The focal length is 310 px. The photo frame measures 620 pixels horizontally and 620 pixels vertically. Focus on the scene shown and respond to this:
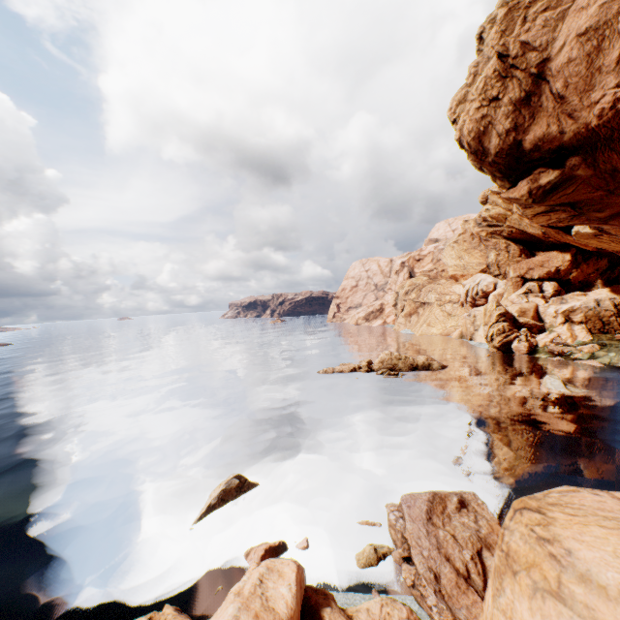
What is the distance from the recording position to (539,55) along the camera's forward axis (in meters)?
21.9

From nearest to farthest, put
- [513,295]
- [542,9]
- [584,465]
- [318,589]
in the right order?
[318,589] → [584,465] → [542,9] → [513,295]

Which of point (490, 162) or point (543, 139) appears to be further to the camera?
point (490, 162)

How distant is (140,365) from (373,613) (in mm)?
61927

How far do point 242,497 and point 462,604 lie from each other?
36.6 feet

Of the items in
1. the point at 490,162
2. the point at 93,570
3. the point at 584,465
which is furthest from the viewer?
the point at 490,162

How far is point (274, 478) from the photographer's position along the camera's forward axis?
18.5 meters

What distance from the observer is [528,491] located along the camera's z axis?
52.1ft

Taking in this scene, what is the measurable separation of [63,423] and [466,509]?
34.7 metres

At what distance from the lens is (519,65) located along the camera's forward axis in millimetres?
23141

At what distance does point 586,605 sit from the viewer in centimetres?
277

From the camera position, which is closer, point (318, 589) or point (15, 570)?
point (318, 589)

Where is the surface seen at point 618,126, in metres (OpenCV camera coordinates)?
(19.35, -11.51, 19.44)

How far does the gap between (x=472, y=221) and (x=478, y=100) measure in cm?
5554

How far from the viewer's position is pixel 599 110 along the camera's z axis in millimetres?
19500

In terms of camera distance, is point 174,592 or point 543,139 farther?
point 543,139

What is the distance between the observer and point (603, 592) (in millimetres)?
2768

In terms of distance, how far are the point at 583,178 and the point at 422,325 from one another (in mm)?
56122

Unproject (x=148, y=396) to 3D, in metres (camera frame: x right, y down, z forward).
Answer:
(-19.35, 10.40, 37.19)

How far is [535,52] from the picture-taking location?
867 inches

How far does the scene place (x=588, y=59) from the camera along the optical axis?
63.3ft

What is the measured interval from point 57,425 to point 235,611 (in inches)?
1355

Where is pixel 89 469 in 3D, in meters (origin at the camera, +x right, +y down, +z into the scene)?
(-14.82, 10.71, 20.84)
